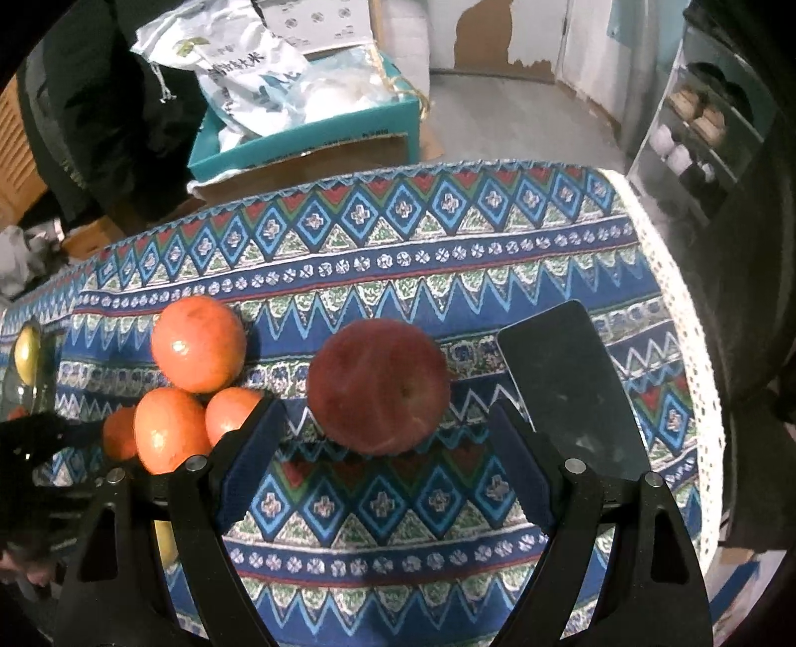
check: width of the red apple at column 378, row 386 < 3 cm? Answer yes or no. no
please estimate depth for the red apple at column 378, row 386 12.9 cm
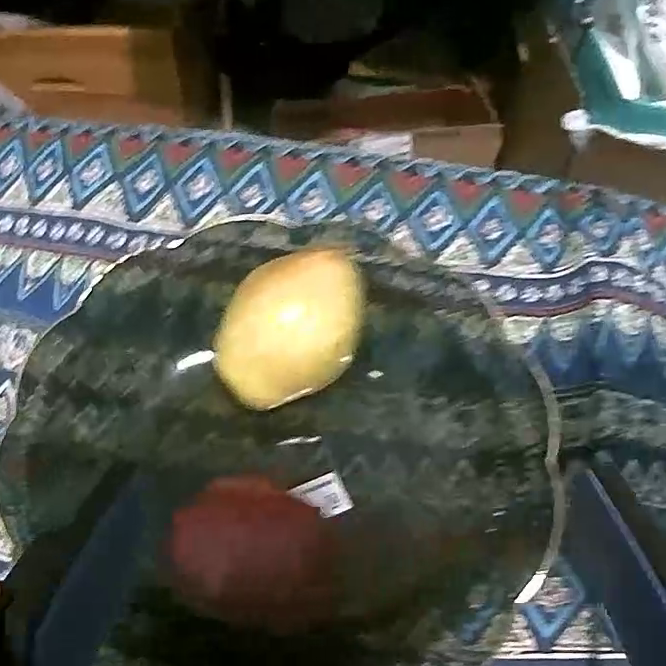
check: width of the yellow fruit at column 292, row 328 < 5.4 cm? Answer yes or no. no
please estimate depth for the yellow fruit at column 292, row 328 26.4 cm
